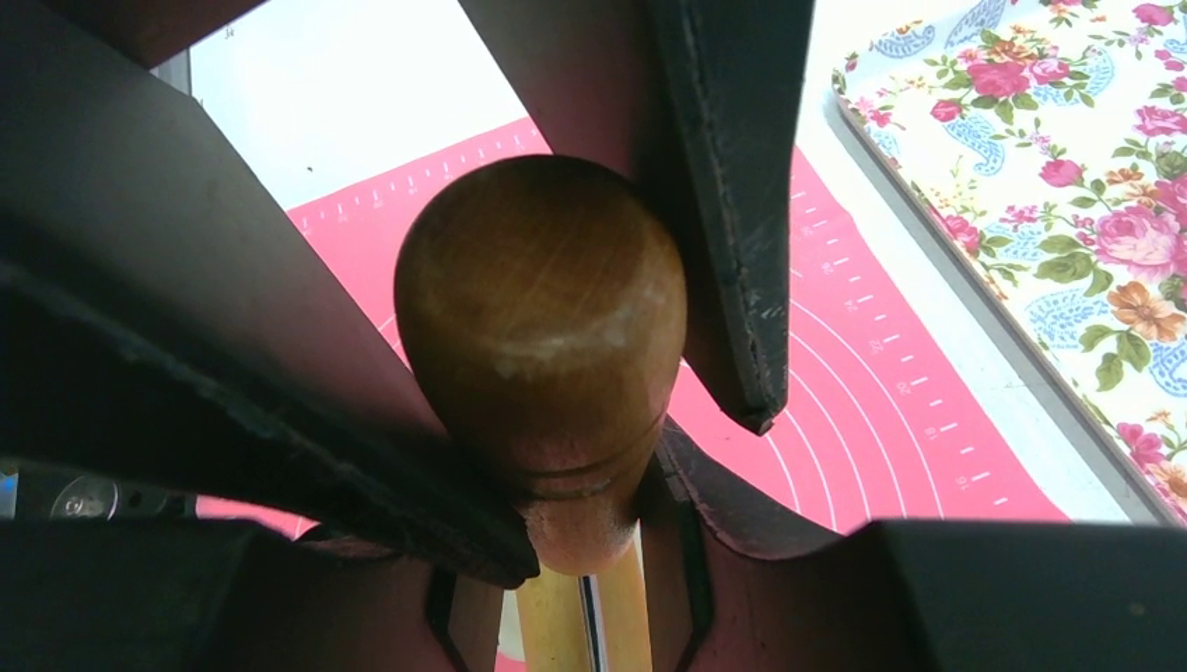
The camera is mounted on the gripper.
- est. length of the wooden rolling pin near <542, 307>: 3.7 centimetres
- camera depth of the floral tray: 27.3 centimetres
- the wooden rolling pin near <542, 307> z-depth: 5.1 centimetres
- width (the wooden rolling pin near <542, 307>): 2.6 centimetres
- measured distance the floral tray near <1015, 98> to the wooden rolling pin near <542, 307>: 31.5 centimetres
